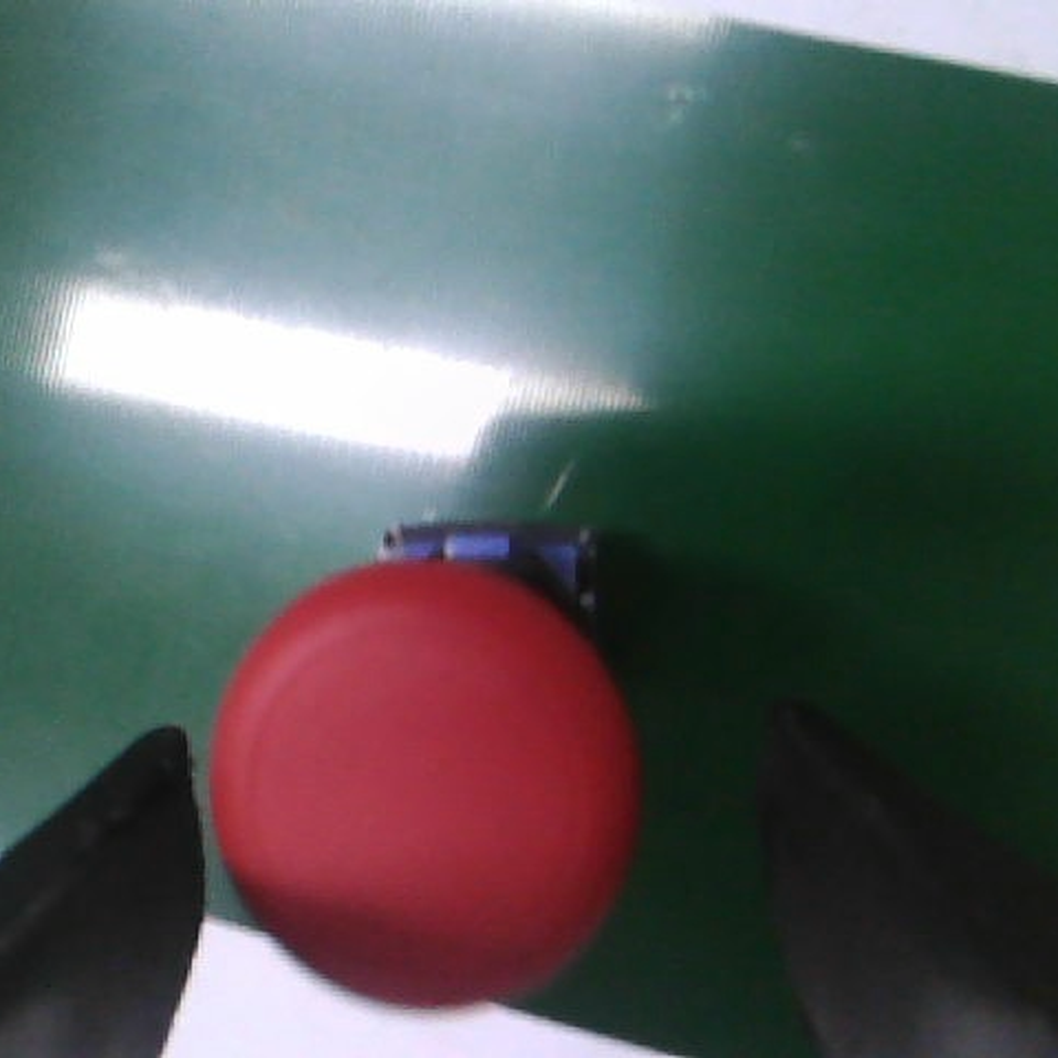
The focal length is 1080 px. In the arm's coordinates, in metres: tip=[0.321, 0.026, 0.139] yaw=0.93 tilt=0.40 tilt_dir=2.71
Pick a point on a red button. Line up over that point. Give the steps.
Red button: pixel (426, 772)
Going straight down, the gripper lands at: (494, 801)
Gap right in the picture ≈ -0.003 m
Gap up in the picture ≈ 0.008 m
Picture right, in the arm's axes = (cos(yaw), sin(yaw)) = (cos(0.93), sin(0.93)) = (0.598, 0.802)
Picture up, in the arm's axes = (-sin(yaw), cos(yaw)) = (-0.802, 0.598)
Move = gap right * picture right + gap up * picture up = -0.003 * (0.598, 0.802) + 0.008 * (-0.802, 0.598) = (-0.008, 0.002) m
New position = tip + move = (0.321, 0.026) + (-0.008, 0.002) = (0.313, 0.028) m
Length of the move = sqrt((-0.008)^2 + 0.002^2) = 0.008 m
Lined up before the move (within 0.02 m)? 0.008 < 0.02, so yes
